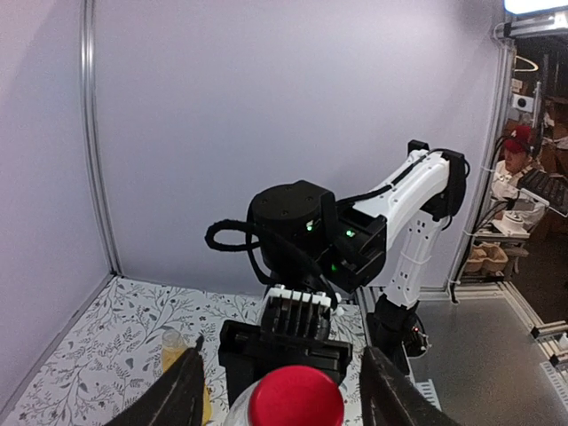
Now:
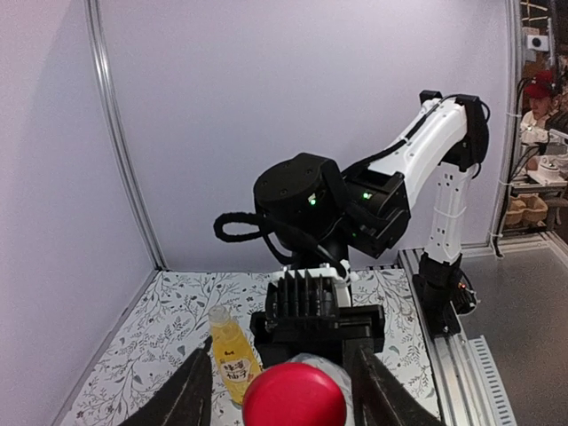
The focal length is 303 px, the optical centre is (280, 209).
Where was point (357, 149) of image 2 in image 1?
[328, 184]
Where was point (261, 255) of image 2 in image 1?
[217, 274]
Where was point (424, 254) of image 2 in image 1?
[383, 295]
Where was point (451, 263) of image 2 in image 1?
[408, 307]
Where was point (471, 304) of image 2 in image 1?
[422, 348]
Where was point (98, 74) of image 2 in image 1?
[81, 66]
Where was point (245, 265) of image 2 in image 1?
[201, 282]
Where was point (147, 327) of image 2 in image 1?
[97, 333]
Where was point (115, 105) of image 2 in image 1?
[94, 100]
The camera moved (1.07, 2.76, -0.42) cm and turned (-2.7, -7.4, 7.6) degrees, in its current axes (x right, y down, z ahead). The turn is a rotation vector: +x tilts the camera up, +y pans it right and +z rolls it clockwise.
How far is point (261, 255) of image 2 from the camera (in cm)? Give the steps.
In image 1: (217, 274)
Lens distortion: small
Corrected for the turn = (217, 274) rotated by (2.7, 7.4, -7.6) degrees = (265, 263)
Disparity in y = 263 - 255 = 8 px, too small to triangulate
Depth: about 85.6 cm
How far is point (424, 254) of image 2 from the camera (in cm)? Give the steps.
In image 1: (383, 295)
Lens distortion: too large to triangulate
Depth: about 54.0 cm
